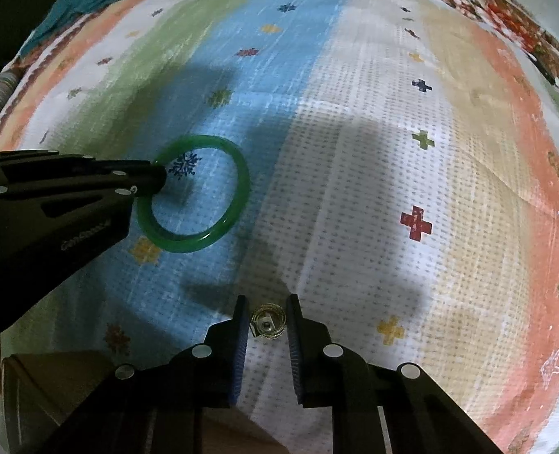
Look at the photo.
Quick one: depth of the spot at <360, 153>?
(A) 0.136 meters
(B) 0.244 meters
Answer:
(A)
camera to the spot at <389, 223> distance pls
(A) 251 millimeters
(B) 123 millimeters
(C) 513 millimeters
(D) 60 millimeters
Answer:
(B)
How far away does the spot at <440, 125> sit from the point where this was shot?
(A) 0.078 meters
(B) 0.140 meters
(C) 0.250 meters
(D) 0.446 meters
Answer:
(B)
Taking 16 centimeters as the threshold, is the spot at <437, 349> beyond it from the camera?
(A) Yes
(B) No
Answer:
(B)
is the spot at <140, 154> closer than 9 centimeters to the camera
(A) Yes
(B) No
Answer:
(B)
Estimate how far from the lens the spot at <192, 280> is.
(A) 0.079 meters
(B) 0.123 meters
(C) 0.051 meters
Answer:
(B)
